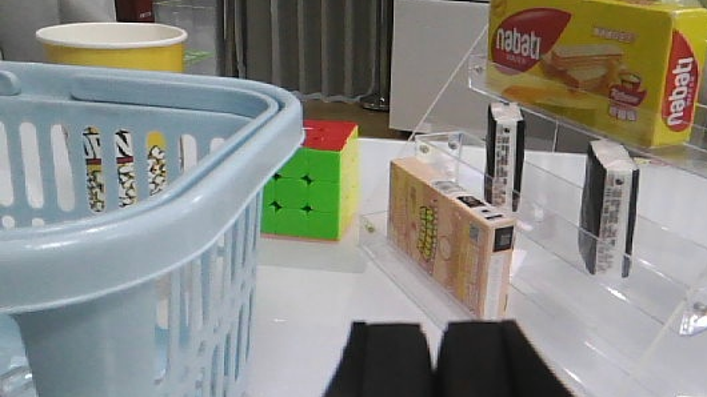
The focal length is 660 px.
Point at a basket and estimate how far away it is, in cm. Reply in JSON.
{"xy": [147, 249], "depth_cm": 19.9}
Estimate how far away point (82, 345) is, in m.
0.207
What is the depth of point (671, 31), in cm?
41.2
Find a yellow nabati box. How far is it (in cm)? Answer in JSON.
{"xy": [594, 56], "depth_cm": 47.1}
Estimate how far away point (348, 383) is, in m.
0.094
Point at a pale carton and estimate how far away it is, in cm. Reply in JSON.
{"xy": [448, 232], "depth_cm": 50.3}
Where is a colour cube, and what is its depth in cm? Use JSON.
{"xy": [308, 179], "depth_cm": 58.8}
